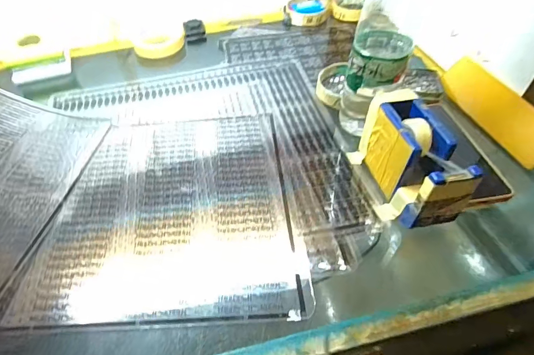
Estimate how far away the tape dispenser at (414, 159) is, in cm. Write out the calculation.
Edge pixels: (371, 101), (467, 205)
Real size ≈ 14.8 cm
Apparent size = √((467 - 371)² + (205 - 101)²) = 142 px
Focal length ≈ 350 px
Depth = focal length · real size / apparent size = 350 · 14.8 / 142 = 36.5 cm
